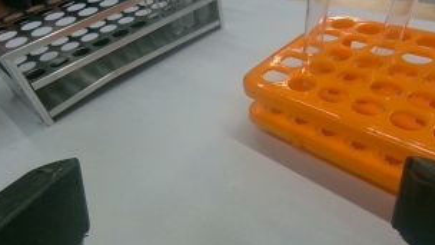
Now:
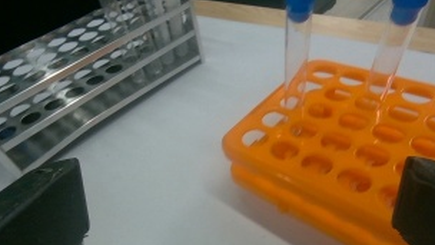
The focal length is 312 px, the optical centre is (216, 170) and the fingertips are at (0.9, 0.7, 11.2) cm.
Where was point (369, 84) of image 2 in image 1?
[384, 34]
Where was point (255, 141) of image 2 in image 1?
[275, 78]
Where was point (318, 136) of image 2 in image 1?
[335, 73]
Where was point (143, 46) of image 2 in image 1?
[167, 7]
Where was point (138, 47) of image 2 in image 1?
[162, 8]
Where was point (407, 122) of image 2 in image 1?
[420, 63]
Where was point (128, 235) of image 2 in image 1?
[148, 168]
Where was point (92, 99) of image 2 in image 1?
[119, 48]
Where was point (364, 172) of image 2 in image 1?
[378, 100]
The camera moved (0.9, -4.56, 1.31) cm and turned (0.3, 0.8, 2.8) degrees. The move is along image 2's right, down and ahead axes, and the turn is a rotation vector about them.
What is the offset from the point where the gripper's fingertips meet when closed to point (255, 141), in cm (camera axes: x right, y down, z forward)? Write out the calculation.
Match in image 1: (275, 78)
Lens distortion: small
Corrected for the turn = (275, 78) rotated by (-0.3, -0.8, -2.8) degrees = (266, 77)
Parallax in y = 77 - 141 = -64 px
Pixels from centre = 77 - 170 = -93 px
Depth = (focal length * move down - pixels from centre * move ahead) / parallax = (312 * (-4.56) - (-93) * 1.31) / (-64) = (-1422.72 - (-121.83)) / (-64) = -1300.89 / (-64) = 20.3 cm
Right of the camera = (x - centre x) * depth / focal length = (255 - 216) * 20.3 / 312 = 2.5 cm
Down from the camera = (y - centre y) * depth / focal length = (141 - 170) * 20.3 / 312 = -1.9 cm
Offset = (right, down, depth) - fingertips = (2.5, -1.9, 20.3) - (0.9, 0.7, 11.2) = (1.6, -2.6, 9.1) cm
Would closing now pinch that exact spot? no
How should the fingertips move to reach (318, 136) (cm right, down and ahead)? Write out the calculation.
Match in image 1: (335, 73)
Lens distortion: small
Corrected for the turn = (335, 73) rotated by (-0.3, -0.8, -2.8) degrees = (325, 70)
Parallax in y = 70 - 136 = -66 px
Pixels from centre = 70 - 170 = -100 px
Depth = (focal length * move down - pixels from centre * move ahead) / parallax = (312 * (-4.56) - (-100) * 1.31) / (-66) = (-1422.72 - (-131)) / (-66) = -1291.72 / (-66) = 19.6 cm
Right of the camera = (x - centre x) * depth / focal length = (318 - 216) * 19.6 / 312 = 6.4 cm
Down from the camera = (y - centre y) * depth / focal length = (136 - 170) * 19.6 / 312 = -2.1 cm
Offset = (right, down, depth) - fingertips = (6.4, -2.1, 19.6) - (0.9, 0.7, 11.2) = (5.5, -2.8, 8.4) cm
Would closing now pinch that exact spot? no
